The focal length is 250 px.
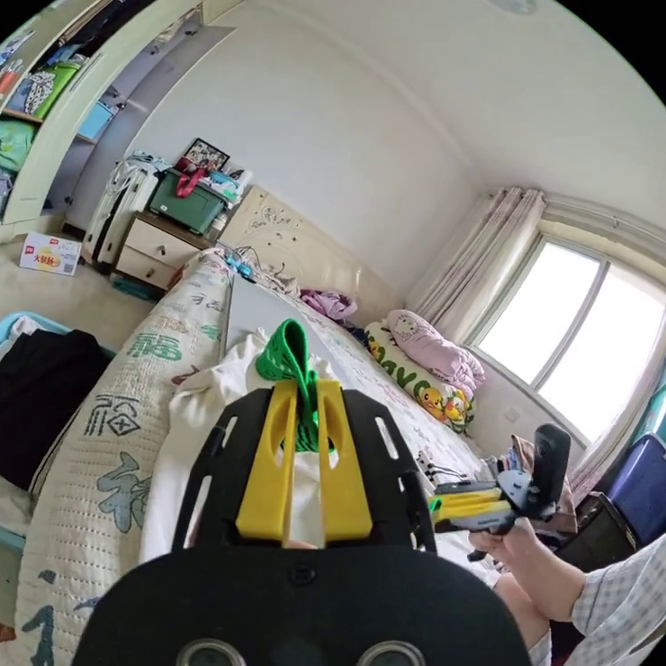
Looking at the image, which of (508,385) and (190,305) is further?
(508,385)

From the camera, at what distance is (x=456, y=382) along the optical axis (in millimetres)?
1721

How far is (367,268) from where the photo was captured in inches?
115.24

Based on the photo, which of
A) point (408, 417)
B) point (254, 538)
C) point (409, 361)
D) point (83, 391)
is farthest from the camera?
point (409, 361)

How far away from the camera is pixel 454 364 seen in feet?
5.536

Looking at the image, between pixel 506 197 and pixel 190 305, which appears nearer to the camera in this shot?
pixel 190 305

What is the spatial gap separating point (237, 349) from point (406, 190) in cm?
289.8

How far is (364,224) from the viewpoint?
8.905ft

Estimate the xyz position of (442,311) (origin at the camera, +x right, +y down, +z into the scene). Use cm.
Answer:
(122.7, -26.3, 272.4)

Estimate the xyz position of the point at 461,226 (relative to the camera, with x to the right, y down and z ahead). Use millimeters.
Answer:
(1718, -1466, 3053)

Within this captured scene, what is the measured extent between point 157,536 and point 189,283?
1029 millimetres

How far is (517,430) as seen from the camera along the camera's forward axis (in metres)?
1.692

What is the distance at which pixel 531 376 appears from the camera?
198.0cm

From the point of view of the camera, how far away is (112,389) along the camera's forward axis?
306 millimetres

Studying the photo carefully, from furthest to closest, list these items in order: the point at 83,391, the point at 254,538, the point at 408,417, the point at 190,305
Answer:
the point at 408,417
the point at 190,305
the point at 83,391
the point at 254,538

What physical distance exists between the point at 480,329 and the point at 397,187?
1.827 metres

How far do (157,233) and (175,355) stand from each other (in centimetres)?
161.6

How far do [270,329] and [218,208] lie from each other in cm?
156.7

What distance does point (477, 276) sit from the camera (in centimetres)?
254.6

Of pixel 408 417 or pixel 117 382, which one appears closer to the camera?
pixel 117 382

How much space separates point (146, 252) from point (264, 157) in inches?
57.12

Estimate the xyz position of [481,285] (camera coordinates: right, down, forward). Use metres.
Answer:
(1.585, -0.545, 2.455)

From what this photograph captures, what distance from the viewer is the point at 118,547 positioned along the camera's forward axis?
0.118 m
